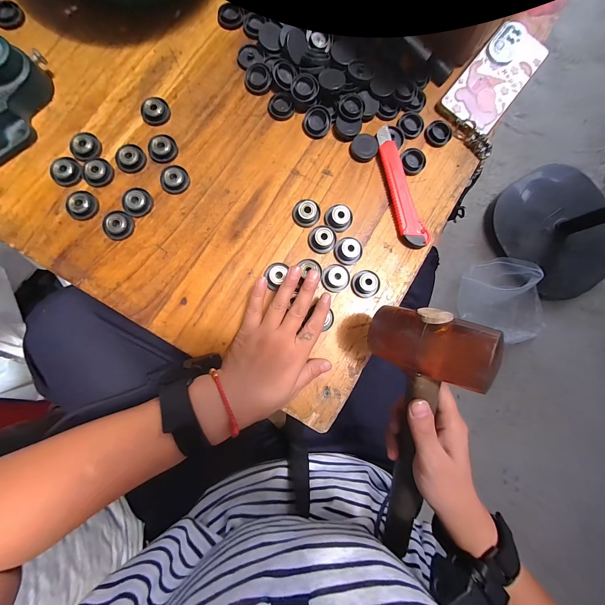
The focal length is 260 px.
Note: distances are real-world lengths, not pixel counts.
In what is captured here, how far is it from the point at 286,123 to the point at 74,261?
0.30 metres

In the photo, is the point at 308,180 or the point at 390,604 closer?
the point at 390,604

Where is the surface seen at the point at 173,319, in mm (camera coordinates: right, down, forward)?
(-147, 19, 299)

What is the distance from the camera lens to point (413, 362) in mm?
222

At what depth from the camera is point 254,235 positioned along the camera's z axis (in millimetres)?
314

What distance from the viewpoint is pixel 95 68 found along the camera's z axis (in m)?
0.32

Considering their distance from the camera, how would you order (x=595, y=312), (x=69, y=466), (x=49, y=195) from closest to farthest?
(x=69, y=466)
(x=49, y=195)
(x=595, y=312)

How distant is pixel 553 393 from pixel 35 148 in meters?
1.70

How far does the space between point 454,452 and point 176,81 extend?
50.8 cm

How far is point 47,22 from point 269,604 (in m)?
0.63

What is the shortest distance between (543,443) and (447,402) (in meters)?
1.46

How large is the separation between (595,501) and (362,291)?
5.133 ft

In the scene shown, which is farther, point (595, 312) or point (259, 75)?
point (595, 312)

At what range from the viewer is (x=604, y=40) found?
112.1 centimetres

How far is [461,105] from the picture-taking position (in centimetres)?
34.3

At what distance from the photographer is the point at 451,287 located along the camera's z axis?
824mm

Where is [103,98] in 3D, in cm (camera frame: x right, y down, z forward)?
(-24.0, -24.5, 31.7)

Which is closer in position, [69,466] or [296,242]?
[69,466]

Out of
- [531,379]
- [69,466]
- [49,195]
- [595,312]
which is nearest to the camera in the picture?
[69,466]

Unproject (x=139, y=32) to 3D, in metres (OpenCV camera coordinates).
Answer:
(-0.205, -0.339, 0.331)

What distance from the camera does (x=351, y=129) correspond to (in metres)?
0.33

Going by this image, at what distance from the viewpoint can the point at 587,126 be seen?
3.414 ft

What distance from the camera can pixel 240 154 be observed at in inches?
12.75
